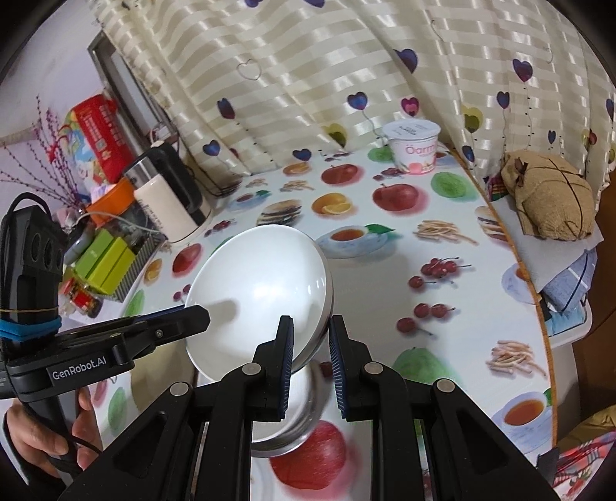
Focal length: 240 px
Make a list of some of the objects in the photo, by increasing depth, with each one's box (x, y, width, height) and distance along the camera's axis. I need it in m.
- white yogurt cup: [382, 118, 59, 57], 0.352 m
- orange bowl: [86, 177, 49, 50], 0.498 m
- green box: [101, 248, 35, 47], 0.505 m
- gray plastic basket: [101, 235, 64, 67], 0.573 m

